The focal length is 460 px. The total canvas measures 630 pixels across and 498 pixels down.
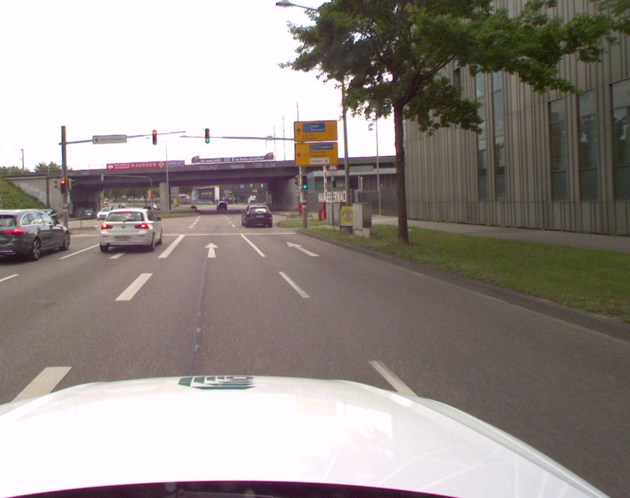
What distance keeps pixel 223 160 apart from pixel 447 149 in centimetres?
4359

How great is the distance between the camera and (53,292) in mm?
7335

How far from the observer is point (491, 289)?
27.5ft

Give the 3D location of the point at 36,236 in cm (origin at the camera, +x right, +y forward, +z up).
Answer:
(-779, 1148, 27)

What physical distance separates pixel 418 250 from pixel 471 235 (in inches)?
200

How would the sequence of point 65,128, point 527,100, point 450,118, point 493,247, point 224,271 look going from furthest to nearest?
point 65,128 → point 527,100 → point 450,118 → point 493,247 → point 224,271

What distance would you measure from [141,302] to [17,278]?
156 inches

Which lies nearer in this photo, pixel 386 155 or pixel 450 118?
pixel 450 118

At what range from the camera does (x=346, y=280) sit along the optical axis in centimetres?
945

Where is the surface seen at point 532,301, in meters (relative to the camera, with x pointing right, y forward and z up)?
(2.90, 7.46, -0.68)

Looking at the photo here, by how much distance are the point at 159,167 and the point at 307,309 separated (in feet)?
205

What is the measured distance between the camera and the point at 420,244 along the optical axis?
15.1m

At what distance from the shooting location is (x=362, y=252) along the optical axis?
14.5 m

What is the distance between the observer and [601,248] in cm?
1380

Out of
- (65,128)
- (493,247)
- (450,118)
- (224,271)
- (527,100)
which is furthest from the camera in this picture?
(65,128)

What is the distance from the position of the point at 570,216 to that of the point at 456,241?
539cm

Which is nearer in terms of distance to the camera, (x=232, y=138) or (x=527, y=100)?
(x=527, y=100)

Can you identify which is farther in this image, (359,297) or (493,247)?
(493,247)

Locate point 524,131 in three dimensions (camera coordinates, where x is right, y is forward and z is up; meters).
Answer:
(8.12, 20.72, 4.80)

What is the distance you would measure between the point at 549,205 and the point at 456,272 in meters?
11.8

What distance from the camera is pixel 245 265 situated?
1132cm

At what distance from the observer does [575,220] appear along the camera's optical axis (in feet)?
61.1

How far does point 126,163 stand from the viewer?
207 feet
